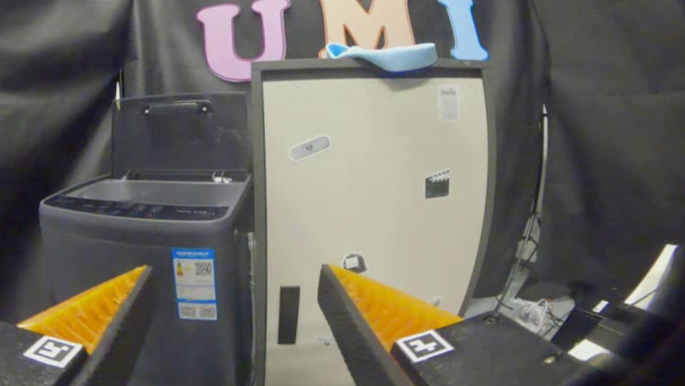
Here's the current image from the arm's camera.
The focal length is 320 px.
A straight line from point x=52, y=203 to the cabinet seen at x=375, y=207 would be 52 cm long.
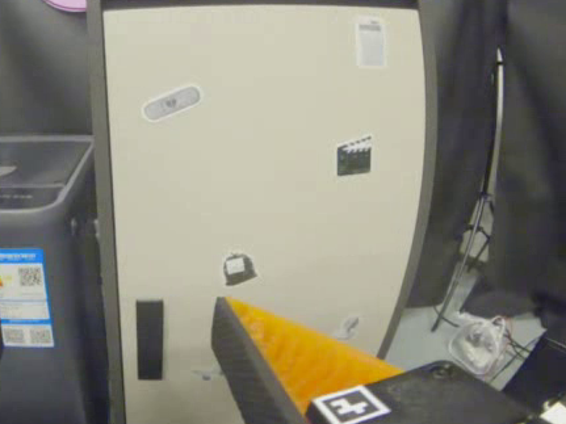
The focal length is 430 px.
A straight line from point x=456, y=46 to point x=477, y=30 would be 7 cm long.
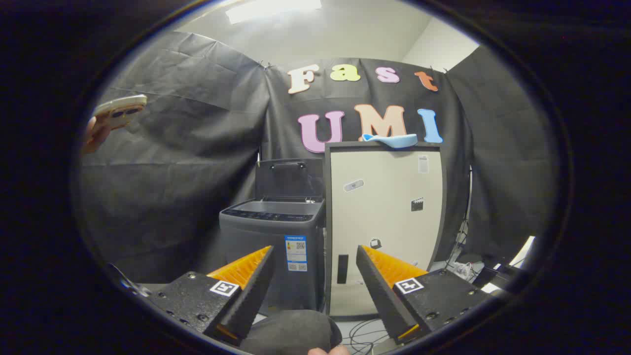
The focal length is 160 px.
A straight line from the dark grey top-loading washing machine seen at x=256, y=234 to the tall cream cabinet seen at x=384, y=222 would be 37 cm long.
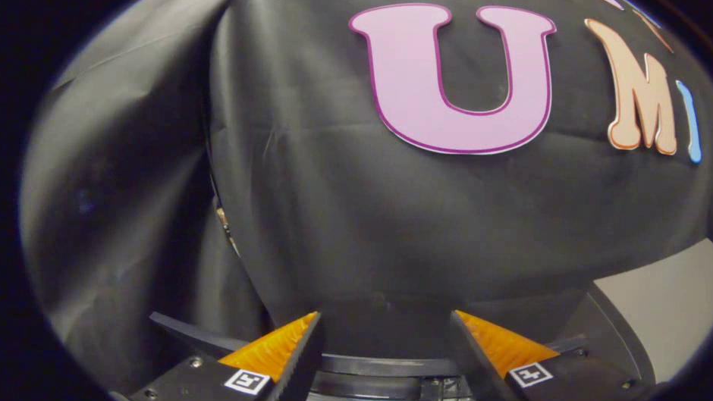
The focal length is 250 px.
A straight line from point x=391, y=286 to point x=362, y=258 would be 7 cm long.
